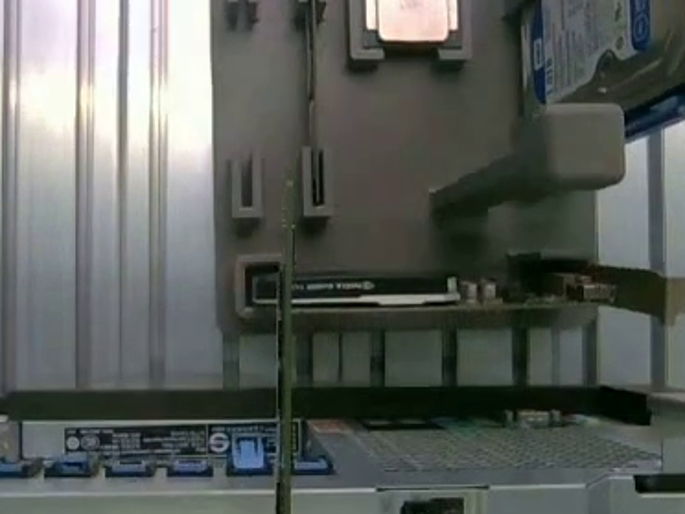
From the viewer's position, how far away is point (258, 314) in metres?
0.35

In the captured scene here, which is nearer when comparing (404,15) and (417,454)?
(417,454)

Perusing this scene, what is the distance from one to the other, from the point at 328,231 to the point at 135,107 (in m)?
0.12

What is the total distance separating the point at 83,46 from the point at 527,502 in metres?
0.32

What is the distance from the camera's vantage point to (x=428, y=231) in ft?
1.32

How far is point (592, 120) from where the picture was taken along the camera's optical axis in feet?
0.89

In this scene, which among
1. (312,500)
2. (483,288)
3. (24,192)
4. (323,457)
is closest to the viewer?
(312,500)

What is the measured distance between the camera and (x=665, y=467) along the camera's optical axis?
25.7 cm

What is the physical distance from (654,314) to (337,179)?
6.63 inches

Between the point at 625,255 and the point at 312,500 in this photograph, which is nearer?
the point at 312,500

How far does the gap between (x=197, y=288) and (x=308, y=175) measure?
83 mm

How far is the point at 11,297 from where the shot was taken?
1.204 ft

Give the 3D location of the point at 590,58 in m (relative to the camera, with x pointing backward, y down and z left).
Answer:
(-0.344, -0.088, -0.109)

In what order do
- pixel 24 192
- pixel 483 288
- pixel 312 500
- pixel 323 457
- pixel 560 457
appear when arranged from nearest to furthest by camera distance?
pixel 312 500 < pixel 323 457 < pixel 560 457 < pixel 483 288 < pixel 24 192

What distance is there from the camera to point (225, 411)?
1.206 feet

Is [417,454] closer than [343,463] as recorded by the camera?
No

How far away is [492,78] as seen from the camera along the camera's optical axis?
0.41 metres

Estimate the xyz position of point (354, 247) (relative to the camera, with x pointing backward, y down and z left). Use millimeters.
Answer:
(-392, -5, -6)

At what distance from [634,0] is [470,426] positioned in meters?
0.20

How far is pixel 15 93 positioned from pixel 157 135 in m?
0.08

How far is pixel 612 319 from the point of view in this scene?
0.42m

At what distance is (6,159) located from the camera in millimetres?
373

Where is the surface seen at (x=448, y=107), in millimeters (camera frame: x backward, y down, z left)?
(-409, -81, -56)
